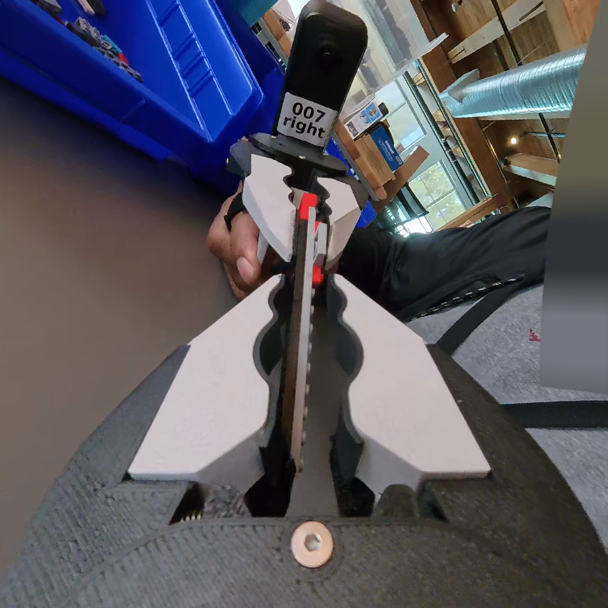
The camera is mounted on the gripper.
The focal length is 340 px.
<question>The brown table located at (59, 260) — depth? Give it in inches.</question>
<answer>approximately 6.9 inches</answer>
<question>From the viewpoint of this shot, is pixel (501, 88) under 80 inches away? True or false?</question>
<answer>false</answer>
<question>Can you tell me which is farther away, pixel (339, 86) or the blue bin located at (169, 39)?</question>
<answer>the blue bin located at (169, 39)</answer>
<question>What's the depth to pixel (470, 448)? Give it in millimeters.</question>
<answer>approximately 66 millimeters</answer>
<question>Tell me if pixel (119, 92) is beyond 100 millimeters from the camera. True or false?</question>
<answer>true</answer>
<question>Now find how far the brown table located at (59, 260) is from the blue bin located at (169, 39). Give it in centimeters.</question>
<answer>approximately 26.0 centimeters</answer>
